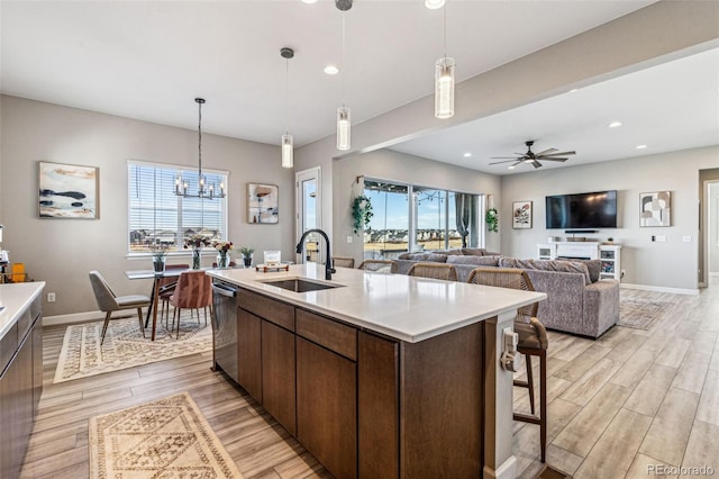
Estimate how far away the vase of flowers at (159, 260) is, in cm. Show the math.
Opposite edges: (159, 249), (159, 272)
Actual size ≈ 29.2 cm
Size in pixels = 272 - 249 = 23 px
Focal length ≈ 330 px
Distance from the camera = focal length × actual size / size in pixels = 330 × 29.2 / 23 = 419.0 cm
